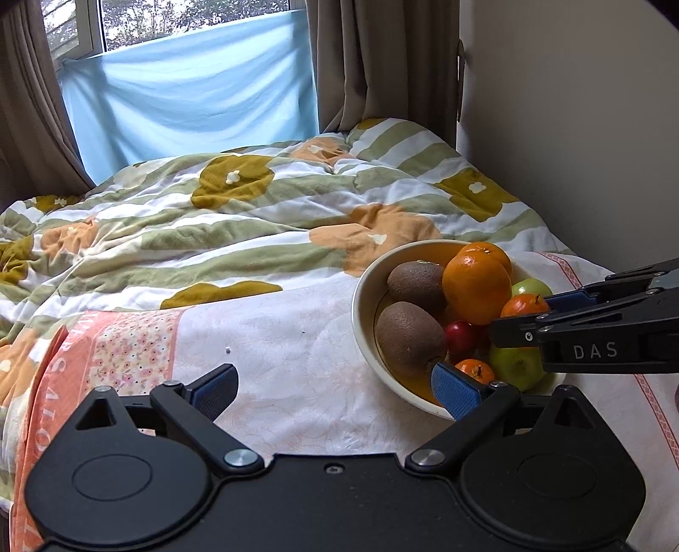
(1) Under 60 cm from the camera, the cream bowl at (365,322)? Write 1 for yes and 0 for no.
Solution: 1
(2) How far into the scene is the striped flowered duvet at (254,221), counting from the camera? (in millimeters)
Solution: 704 mm
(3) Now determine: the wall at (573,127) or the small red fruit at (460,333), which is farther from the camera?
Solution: The wall
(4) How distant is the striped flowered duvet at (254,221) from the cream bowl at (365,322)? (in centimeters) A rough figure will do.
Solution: 54 cm
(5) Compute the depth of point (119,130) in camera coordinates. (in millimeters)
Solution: 1034 mm
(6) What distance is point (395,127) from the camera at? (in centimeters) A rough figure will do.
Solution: 94 cm
